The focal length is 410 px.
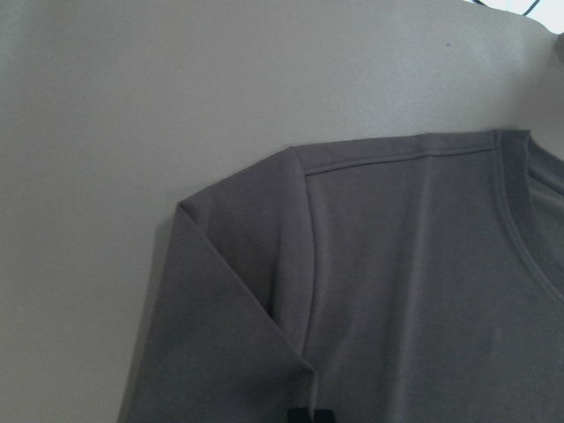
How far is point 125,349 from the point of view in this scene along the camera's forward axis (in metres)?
0.18

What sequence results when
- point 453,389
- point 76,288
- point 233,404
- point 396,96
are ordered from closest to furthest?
point 233,404, point 76,288, point 453,389, point 396,96

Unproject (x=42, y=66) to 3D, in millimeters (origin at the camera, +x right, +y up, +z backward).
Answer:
(-124, 76, -211)

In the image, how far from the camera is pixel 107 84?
0.22 metres

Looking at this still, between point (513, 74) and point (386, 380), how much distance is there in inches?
8.72

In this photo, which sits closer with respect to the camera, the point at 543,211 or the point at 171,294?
the point at 171,294

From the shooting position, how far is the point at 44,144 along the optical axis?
201 millimetres

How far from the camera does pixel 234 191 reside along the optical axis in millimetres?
216

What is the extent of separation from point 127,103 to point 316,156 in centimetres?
10.6

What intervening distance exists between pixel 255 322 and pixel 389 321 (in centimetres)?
7.6

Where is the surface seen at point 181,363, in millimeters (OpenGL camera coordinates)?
(-42, -62, -170)

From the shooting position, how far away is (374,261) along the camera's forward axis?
8.69 inches

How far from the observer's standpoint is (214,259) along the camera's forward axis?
19.0 centimetres

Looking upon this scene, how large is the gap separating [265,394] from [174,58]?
0.18 metres

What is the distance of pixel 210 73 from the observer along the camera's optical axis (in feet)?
0.76

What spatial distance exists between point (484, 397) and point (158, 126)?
223 millimetres

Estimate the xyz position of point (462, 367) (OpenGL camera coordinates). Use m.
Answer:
(0.095, -0.082, -0.216)

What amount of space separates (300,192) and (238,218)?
0.122ft

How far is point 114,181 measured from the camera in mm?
204

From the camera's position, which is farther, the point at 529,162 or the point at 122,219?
the point at 529,162

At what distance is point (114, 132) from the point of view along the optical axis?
0.21 meters

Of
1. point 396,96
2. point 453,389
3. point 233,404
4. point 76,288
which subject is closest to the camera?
point 233,404

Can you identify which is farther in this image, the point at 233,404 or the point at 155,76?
the point at 155,76
